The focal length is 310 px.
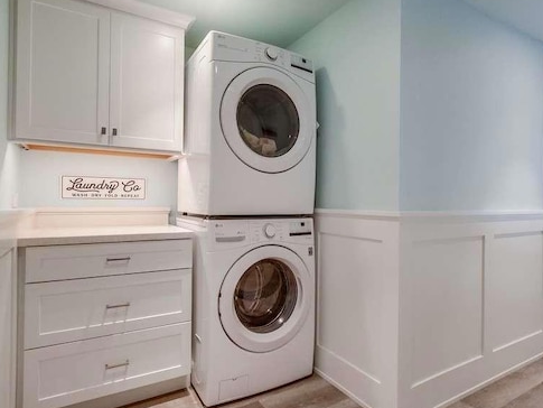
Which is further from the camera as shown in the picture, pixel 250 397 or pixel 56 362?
pixel 250 397

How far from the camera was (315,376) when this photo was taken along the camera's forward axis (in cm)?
201

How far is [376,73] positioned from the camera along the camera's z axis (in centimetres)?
169

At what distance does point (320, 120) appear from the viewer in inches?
82.9

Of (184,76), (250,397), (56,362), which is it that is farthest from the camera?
(184,76)

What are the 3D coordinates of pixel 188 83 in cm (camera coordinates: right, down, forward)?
(-55, -79, 207)

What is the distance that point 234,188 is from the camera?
1.74m

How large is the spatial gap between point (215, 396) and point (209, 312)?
1.45ft

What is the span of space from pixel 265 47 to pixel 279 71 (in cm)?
15

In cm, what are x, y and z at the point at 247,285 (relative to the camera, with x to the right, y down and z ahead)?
(-14, 50, 190)

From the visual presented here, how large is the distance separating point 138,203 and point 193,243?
72 centimetres

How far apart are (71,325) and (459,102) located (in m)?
2.37

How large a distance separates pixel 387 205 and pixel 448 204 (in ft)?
1.37

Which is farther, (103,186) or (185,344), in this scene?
(103,186)

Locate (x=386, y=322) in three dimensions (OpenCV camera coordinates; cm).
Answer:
(58, 60, 160)

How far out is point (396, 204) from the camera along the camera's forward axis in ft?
5.11

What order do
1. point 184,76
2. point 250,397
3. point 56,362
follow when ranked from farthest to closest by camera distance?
1. point 184,76
2. point 250,397
3. point 56,362

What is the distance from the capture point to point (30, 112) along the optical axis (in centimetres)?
166

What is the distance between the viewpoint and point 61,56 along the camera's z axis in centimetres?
173

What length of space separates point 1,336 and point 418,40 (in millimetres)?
2235

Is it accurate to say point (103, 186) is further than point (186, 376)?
Yes

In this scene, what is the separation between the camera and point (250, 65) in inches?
69.7

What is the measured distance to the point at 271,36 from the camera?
233 centimetres
